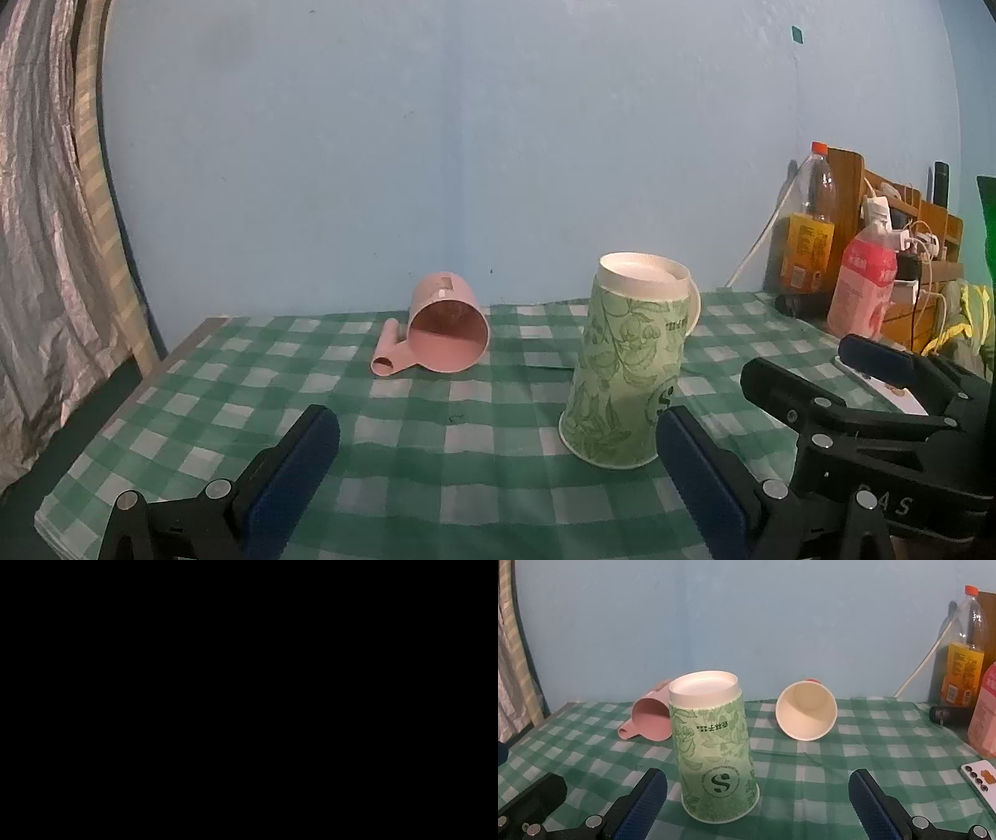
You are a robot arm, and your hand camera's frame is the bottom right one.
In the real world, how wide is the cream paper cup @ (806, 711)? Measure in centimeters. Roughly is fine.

Close to 9 cm.

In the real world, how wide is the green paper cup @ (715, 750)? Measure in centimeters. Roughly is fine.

Close to 7 cm.

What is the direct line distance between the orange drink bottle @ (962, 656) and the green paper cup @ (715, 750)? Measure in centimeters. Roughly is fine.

Around 47 cm, point to point.

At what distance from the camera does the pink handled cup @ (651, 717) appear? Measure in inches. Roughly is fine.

15 in, roughly.

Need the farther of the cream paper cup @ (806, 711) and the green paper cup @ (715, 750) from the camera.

The more distant is the cream paper cup.

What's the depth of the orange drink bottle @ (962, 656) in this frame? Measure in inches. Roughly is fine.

Maybe 13 in.

